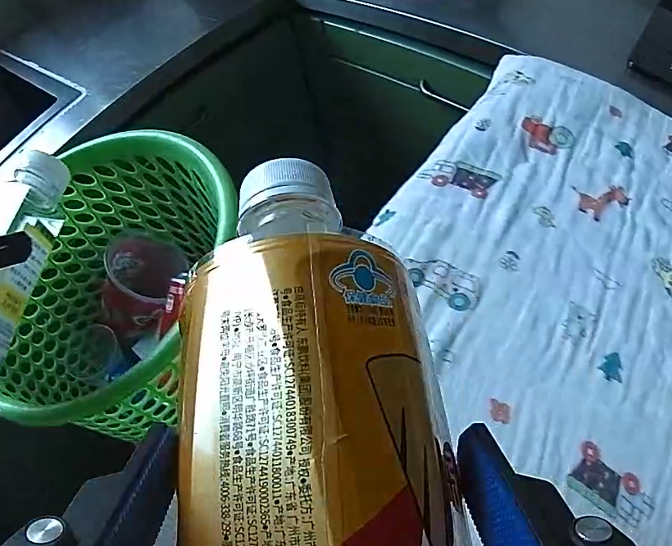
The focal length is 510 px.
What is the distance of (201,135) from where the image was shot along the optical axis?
2.088 feet

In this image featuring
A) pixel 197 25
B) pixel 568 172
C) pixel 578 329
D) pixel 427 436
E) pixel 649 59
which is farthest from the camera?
pixel 197 25

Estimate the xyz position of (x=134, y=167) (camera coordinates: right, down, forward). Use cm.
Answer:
(-18.5, -9.9, 43.4)

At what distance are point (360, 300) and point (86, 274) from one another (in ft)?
1.566

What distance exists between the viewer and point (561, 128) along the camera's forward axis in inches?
14.27

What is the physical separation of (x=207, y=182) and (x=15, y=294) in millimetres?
168

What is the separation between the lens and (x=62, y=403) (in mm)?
278

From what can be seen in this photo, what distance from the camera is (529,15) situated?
49.6 cm

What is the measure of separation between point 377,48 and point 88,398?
0.520m

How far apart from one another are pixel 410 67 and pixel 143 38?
0.348 meters

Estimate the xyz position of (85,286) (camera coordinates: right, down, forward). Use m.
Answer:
(-0.271, 0.012, 0.500)

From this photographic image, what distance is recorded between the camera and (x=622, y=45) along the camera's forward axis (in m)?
0.453

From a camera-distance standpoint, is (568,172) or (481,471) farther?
(568,172)

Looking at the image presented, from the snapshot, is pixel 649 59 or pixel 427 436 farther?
pixel 649 59

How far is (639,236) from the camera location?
302 mm

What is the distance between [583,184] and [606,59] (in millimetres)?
218

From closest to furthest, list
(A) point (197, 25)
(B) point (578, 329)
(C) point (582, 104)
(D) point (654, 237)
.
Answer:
(B) point (578, 329), (D) point (654, 237), (C) point (582, 104), (A) point (197, 25)

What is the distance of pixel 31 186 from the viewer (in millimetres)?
281

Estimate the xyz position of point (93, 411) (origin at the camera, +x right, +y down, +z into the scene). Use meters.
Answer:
(-0.150, 0.084, 0.277)

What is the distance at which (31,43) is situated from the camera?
2.208 feet

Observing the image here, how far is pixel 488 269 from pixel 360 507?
24.7 cm

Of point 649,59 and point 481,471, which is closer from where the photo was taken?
point 481,471

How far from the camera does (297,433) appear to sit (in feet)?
0.283
